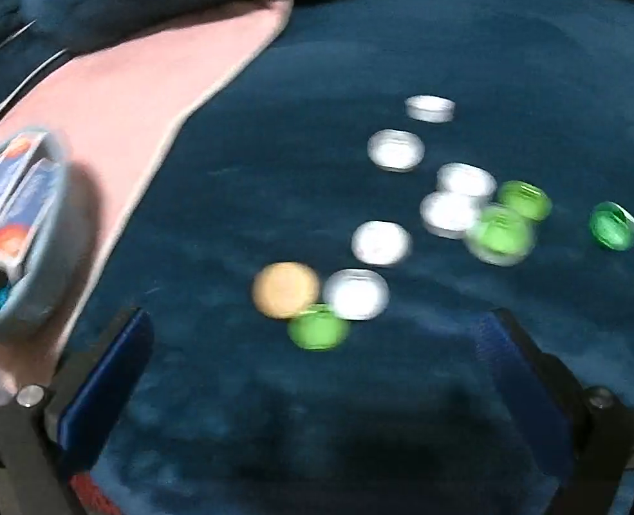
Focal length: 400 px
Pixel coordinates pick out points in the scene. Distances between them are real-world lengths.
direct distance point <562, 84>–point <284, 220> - 27.2cm
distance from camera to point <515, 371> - 8.8cm
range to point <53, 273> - 26.0cm
